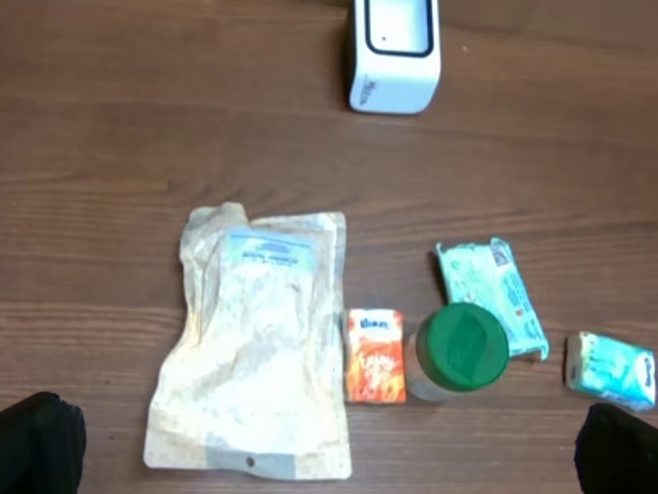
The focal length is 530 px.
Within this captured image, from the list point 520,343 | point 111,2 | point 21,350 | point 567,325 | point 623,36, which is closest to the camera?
point 21,350

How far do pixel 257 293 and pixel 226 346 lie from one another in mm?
49

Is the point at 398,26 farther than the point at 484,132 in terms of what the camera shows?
No

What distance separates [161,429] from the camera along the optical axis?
0.379m

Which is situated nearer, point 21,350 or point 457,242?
point 21,350

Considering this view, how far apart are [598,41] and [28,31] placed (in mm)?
679

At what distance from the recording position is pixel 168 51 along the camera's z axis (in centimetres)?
54.9

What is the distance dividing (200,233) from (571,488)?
0.388 m

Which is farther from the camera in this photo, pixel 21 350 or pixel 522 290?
pixel 522 290

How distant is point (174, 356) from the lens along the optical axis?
0.404 meters

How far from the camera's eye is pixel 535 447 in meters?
0.467

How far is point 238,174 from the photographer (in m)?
0.510

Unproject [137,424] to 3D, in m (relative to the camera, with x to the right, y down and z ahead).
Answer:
(-0.149, 0.138, 0.408)

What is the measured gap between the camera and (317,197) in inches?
20.35

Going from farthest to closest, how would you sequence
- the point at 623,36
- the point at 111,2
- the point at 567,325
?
the point at 623,36
the point at 111,2
the point at 567,325

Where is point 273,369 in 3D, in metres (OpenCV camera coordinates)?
(-0.044, 0.097, 0.417)

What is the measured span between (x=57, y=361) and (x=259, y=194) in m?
0.224

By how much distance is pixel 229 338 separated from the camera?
1.370 ft

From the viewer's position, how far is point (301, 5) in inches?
24.04

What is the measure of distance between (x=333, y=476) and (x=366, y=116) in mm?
358

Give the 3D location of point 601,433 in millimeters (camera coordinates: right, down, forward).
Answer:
(46, 31, 89)

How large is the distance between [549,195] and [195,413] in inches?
16.77

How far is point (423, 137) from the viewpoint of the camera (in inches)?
22.48
